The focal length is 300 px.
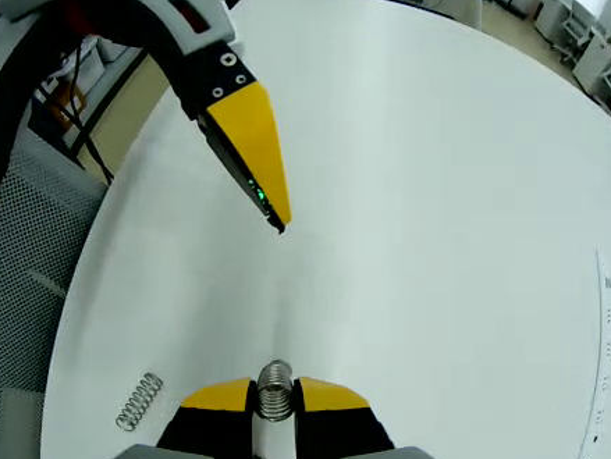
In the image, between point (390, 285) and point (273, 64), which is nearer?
point (390, 285)

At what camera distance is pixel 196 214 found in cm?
23.2

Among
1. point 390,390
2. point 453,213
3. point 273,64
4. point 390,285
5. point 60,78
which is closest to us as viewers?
point 390,390

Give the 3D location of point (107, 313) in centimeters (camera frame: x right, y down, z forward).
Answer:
(-16.1, 6.8, 19.3)

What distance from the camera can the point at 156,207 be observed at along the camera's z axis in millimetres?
233

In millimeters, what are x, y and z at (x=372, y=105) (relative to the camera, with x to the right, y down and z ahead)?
(74, -134, 292)

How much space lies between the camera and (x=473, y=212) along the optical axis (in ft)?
0.802

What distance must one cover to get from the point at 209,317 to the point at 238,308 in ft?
0.076

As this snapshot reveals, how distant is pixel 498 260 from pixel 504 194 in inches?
3.10

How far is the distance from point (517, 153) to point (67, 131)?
1.688 metres

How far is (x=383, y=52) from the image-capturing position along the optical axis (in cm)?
34.1

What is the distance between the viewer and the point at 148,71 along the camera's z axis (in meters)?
1.452

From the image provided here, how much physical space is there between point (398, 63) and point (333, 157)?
0.200 metres

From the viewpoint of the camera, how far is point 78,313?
0.190m

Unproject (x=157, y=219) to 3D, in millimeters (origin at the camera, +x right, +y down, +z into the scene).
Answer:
(-126, -10, 229)

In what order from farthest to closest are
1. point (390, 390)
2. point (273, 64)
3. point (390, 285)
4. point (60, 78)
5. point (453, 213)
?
1. point (60, 78)
2. point (273, 64)
3. point (453, 213)
4. point (390, 285)
5. point (390, 390)

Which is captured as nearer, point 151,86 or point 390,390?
point 390,390

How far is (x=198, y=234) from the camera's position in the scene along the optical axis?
0.738ft

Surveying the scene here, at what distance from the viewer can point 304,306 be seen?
0.675 ft

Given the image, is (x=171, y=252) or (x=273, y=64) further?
(x=273, y=64)

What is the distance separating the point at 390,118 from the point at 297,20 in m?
0.247

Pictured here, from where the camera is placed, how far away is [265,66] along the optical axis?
31.5cm

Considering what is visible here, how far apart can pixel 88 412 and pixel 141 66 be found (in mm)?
2015
